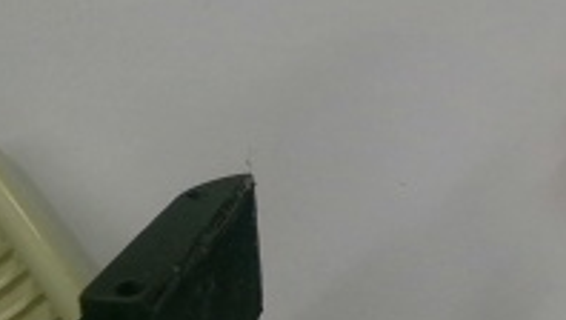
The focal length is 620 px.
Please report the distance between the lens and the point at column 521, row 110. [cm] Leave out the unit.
20.2
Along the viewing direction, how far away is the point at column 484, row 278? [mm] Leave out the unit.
172
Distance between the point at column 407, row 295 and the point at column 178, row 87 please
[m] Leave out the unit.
0.113
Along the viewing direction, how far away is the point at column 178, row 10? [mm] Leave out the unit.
255
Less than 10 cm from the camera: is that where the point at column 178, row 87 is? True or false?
false
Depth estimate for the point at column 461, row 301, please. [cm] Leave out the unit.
17.0
